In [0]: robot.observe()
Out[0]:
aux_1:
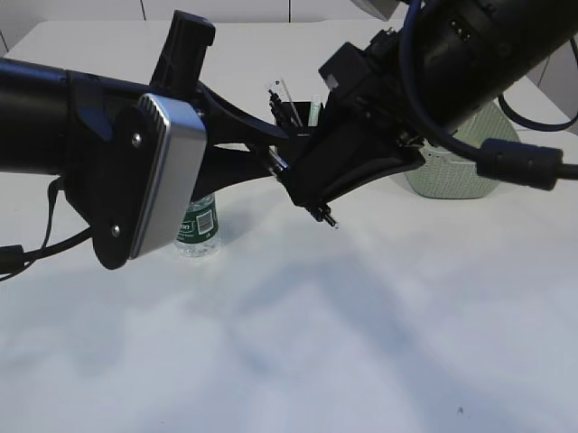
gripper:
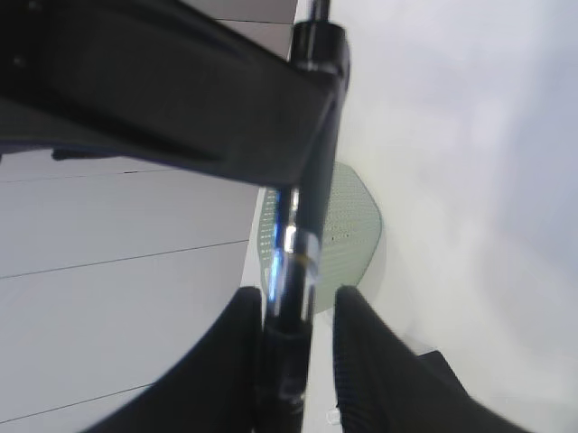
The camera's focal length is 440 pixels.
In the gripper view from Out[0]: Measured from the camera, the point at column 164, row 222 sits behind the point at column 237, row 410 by 4.4 feet.
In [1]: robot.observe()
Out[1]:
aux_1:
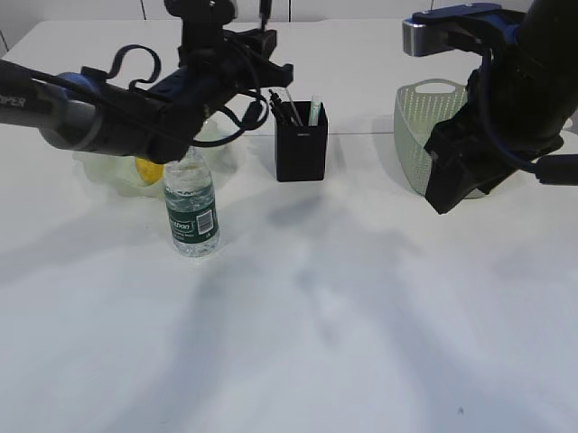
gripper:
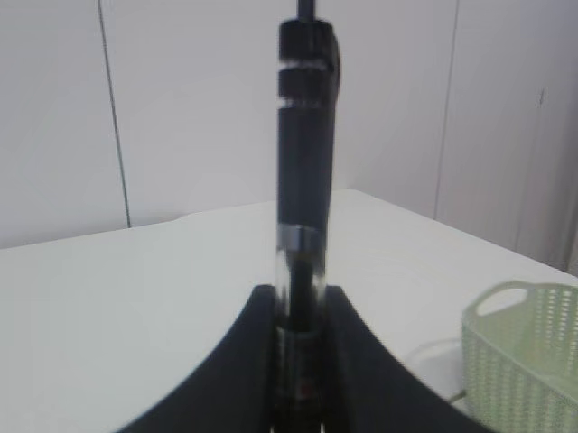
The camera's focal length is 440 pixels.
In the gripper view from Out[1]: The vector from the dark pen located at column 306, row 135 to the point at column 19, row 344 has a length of 1.7 feet.
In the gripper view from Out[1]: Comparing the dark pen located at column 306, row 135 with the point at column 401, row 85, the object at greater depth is the point at column 401, row 85.
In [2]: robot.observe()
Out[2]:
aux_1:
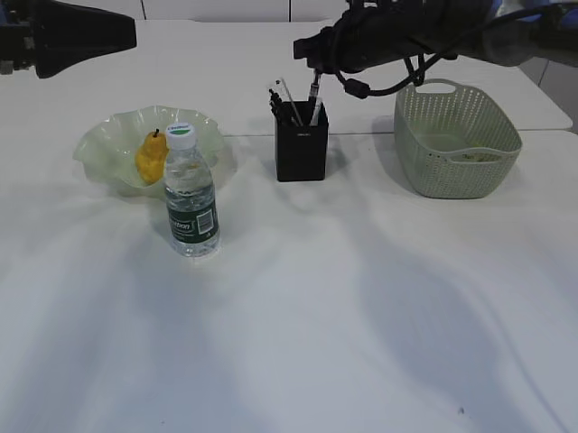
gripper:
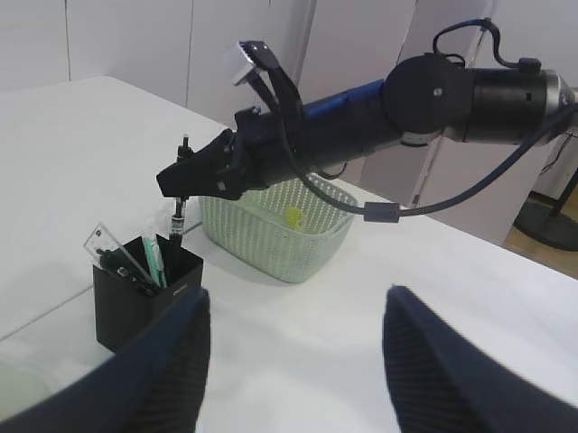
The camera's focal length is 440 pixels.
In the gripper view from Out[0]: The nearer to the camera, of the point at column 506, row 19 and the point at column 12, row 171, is the point at column 506, row 19.
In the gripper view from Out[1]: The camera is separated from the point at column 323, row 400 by 0.3 feet.
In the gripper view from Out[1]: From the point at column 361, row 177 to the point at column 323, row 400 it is 3.2 feet.
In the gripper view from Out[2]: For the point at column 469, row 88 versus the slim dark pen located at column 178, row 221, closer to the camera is the point at column 469, row 88.
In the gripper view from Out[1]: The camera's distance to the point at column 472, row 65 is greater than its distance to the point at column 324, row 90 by 3.4 feet.
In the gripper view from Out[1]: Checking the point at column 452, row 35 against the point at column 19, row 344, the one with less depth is the point at column 19, row 344.
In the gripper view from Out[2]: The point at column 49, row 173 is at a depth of 2.3 feet.
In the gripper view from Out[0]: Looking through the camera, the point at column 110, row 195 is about 4.8 feet away.
